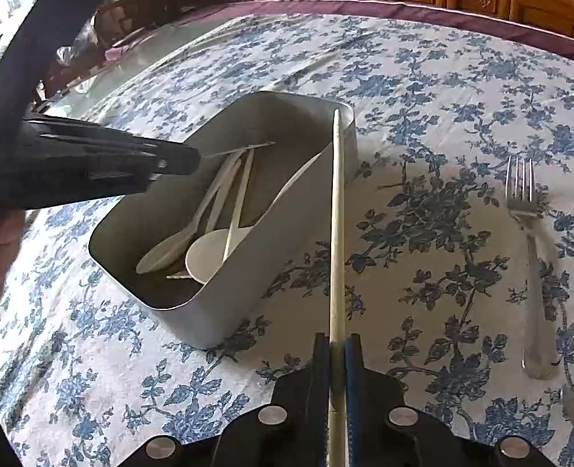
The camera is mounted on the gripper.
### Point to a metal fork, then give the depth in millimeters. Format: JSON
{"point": [528, 238], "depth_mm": 215}

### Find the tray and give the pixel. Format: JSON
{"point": [223, 307]}

